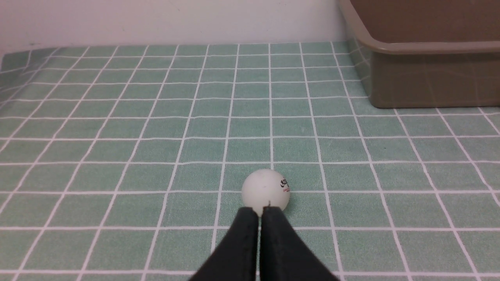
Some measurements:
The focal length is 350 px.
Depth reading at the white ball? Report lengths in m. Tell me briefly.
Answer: In camera coordinates, the white ball has a depth of 0.269 m.
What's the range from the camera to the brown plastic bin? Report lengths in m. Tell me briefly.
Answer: The camera is separated from the brown plastic bin by 0.323 m.
